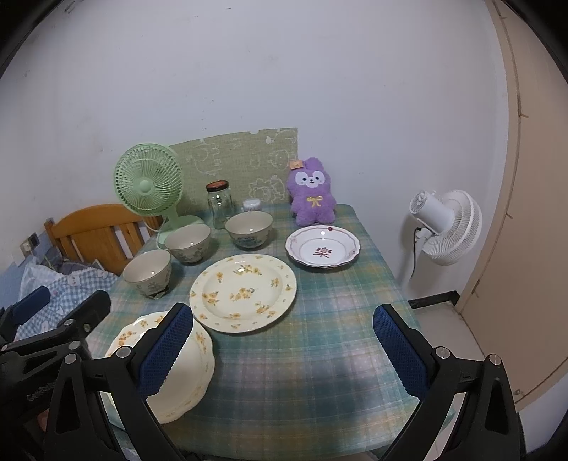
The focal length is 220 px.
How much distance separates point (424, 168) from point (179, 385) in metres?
0.98

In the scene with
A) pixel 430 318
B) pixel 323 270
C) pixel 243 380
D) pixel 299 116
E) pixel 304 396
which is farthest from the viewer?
pixel 430 318

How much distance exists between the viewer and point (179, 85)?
1.741ft

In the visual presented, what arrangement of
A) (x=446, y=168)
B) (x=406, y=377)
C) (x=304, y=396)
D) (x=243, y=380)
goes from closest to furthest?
(x=406, y=377) → (x=304, y=396) → (x=243, y=380) → (x=446, y=168)

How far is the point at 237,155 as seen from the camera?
68.4 cm

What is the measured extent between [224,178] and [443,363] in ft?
2.52

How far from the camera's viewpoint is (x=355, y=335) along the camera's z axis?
0.33 m

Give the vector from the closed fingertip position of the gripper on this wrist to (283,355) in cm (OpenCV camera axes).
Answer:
(0.0, 13.9, 17.9)

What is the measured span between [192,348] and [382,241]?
0.83 meters

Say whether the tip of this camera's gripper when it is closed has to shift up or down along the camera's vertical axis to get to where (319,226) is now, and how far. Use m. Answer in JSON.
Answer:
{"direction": "up", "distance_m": 0.079}

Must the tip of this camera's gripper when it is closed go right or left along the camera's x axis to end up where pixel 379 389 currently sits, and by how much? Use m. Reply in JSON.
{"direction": "right", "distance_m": 0.136}

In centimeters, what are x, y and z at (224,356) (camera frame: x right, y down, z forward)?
(-9.4, 18.4, 31.0)

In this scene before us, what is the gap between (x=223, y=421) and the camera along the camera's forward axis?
215mm

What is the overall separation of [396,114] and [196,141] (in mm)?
705

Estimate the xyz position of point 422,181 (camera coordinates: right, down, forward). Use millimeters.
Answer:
(564, -248, 723)

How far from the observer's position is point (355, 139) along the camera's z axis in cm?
65.6

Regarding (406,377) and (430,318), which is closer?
(406,377)

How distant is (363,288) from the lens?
0.41 metres

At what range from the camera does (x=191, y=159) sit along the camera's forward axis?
2.234ft

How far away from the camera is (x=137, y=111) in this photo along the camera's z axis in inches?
21.88

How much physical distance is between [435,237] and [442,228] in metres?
0.05

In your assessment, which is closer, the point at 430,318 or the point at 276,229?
the point at 276,229

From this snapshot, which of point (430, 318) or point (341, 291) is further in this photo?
point (430, 318)

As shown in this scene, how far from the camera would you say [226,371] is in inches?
11.32

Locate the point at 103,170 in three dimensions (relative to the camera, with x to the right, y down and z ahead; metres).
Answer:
(-0.760, -0.305, 0.655)

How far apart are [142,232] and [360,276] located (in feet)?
2.87

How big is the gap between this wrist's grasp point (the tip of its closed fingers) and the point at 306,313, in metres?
0.27
